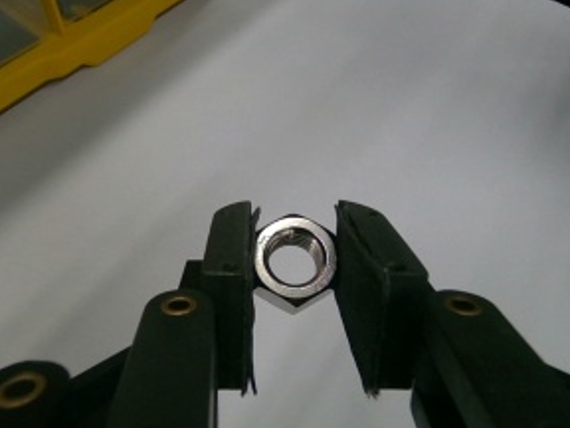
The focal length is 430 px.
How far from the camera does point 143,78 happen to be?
10.47 inches

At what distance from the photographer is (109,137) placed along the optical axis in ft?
0.781

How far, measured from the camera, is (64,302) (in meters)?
0.187

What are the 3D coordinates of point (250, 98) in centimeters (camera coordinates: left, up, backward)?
(2.2, 7.3, -27.1)

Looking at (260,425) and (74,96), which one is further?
(74,96)

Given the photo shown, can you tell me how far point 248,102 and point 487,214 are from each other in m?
0.155

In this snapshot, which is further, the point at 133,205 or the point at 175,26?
the point at 175,26

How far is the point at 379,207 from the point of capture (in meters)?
0.241

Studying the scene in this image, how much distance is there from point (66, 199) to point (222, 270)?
172 mm

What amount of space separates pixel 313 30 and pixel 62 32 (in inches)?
6.73

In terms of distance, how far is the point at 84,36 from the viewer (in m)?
0.244

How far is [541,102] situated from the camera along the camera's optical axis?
1.005 feet

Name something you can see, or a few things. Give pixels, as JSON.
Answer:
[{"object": "silver hex nut", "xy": [295, 254]}]

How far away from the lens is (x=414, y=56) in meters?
0.314

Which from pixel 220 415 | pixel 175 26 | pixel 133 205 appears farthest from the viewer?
pixel 175 26

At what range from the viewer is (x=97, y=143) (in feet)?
0.770

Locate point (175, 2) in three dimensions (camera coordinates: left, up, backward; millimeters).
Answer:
(81, 155, -309)

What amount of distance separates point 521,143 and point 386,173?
0.317 ft
